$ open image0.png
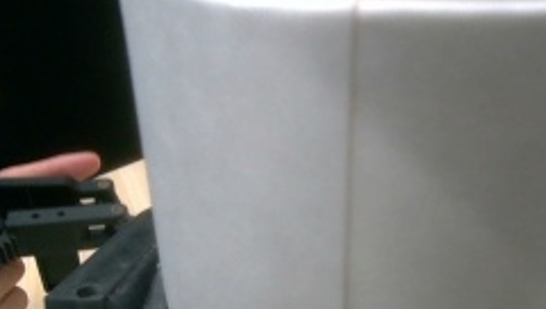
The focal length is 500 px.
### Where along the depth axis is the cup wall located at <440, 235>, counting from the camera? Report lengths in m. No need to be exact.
0.04 m

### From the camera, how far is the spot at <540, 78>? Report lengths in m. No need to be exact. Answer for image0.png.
0.04 m

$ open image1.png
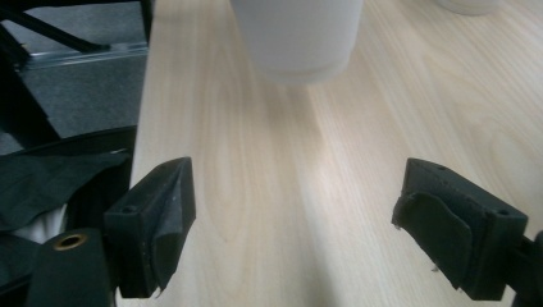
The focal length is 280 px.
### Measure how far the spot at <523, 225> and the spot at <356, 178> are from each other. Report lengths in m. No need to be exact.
0.12 m

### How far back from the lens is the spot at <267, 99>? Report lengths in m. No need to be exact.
0.22 m

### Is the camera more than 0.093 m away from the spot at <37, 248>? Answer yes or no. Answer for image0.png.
yes

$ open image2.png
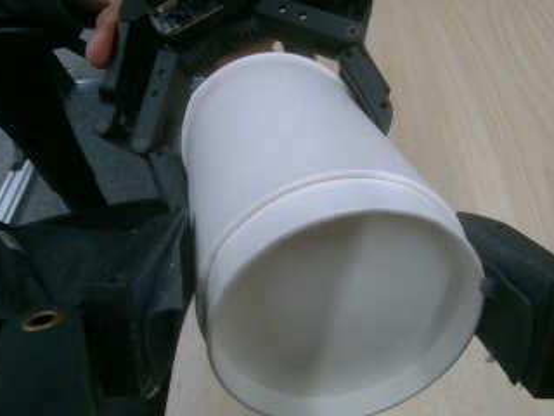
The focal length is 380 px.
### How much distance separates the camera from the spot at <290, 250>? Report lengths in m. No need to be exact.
0.07 m

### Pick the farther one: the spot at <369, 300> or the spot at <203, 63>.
the spot at <203, 63>

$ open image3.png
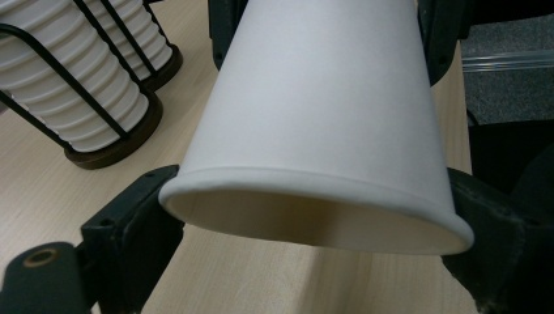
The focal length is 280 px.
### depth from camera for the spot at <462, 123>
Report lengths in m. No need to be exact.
0.19 m

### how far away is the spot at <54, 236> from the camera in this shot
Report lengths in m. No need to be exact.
0.23 m

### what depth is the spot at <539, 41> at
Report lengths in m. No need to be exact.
0.93 m

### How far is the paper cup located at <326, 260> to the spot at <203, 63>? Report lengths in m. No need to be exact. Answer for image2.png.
0.13 m

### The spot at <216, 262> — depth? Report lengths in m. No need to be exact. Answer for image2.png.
0.07 m

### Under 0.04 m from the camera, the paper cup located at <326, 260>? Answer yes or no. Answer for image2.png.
no

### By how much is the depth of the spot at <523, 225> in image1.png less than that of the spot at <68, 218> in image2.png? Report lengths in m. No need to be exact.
0.42 m

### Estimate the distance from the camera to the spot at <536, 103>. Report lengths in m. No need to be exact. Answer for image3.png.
0.83 m

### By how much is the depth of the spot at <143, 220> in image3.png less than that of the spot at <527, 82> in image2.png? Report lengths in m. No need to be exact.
0.23 m

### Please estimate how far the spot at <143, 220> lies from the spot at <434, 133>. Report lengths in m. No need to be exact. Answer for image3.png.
0.07 m

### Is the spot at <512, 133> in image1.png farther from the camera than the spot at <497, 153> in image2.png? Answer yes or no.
no

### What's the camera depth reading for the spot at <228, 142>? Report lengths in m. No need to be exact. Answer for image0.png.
0.05 m

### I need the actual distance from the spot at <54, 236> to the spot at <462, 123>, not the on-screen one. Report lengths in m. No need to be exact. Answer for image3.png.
0.32 m

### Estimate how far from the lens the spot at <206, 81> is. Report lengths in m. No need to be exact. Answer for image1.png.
0.23 m

